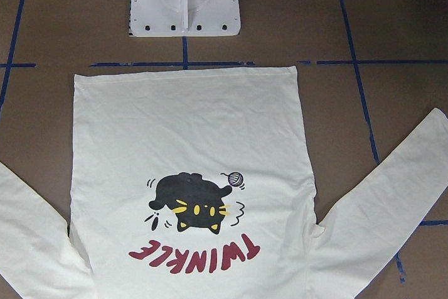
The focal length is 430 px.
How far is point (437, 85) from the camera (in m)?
1.010
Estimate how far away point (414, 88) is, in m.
1.004
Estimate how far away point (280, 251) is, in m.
0.816
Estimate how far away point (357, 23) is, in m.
1.074
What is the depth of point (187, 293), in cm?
78.3
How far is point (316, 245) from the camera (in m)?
0.816
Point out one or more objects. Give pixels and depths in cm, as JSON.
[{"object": "cream long-sleeve cat shirt", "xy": [198, 257], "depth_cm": 81.1}]
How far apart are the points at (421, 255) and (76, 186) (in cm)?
68.5
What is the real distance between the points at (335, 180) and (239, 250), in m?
0.251
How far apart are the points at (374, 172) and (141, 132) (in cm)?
49.5
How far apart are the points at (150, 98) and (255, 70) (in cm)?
25.0
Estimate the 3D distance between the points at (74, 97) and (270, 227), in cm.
50.4
